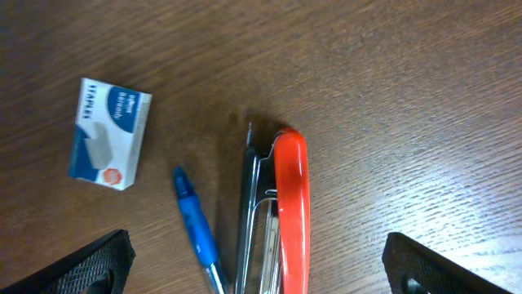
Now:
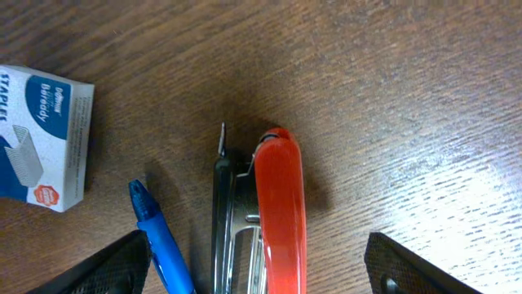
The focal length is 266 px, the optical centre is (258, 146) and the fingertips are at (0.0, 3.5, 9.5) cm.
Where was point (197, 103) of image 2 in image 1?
[228, 109]
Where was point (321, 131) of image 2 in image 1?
[319, 130]
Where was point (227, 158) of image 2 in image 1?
[253, 147]
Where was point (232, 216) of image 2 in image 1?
[256, 191]
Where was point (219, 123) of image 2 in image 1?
[245, 124]
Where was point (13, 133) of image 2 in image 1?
[94, 128]
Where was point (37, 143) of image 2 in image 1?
[110, 135]
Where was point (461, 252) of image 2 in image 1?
[424, 224]
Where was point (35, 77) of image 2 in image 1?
[115, 88]
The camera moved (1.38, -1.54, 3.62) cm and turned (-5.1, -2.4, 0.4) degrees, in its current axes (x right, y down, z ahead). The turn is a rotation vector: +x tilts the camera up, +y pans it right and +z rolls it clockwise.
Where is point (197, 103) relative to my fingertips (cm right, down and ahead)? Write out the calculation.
Same point in image 1: (228, 109)
Lens distortion: small
Corrected for the turn = (228, 109) rotated by (5.1, 2.4, -0.4) degrees = (238, 85)
Shift in x = 238 − 197 = 41 px
Pixels from centre = 238 − 258 = -20 px
Depth = (focal length × move right − pixels from centre × move ahead) / shift = (266 × 1.38 − (-20) × 3.62) / 41 = (367.08 − (-72.4)) / 41 = 439.48 / 41 = 10.7 cm
Right of the camera = (x − centre x) × depth / focal length = (197 − 258) × 10.7 / 266 = -2.5 cm
Down from the camera = (y − centre y) × depth / focal length = (103 − 146) × 10.7 / 266 = -1.7 cm
Offset = (right, down, depth) − fingertips = (-2.5, -1.7, 10.7) − (0.0, 3.5, 9.5) = (-2.5, -5.2, 1.2) cm
Is that point where the fingertips would close? no
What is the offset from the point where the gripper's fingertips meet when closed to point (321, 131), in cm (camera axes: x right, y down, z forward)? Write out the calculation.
Same point in image 1: (319, 130)
Lens distortion: small
Corrected for the turn = (319, 130) rotated by (5.1, 2.4, -0.4) degrees = (331, 105)
Shift in y = 105 − 131 = -26 px
Pixels from centre = 105 − 146 = -41 px
Depth = (focal length × move down − pixels from centre × move ahead) / shift = (266 × (-1.54) − (-41) × 3.62) / (-26) = (-409.64 − (-148.42)) / (-26) = -261.22 / (-26) = 10.0 cm
Right of the camera = (x − centre x) × depth / focal length = (321 − 258) × 10.0 / 266 = 2.4 cm
Down from the camera = (y − centre y) × depth / focal length = (131 − 146) × 10.0 / 266 = -0.6 cm
Offset = (right, down, depth) − fingertips = (2.4, -0.6, 10.0) − (0.0, 3.5, 9.5) = (2.4, -4.1, 0.5) cm
Is that point where the fingertips would close? no
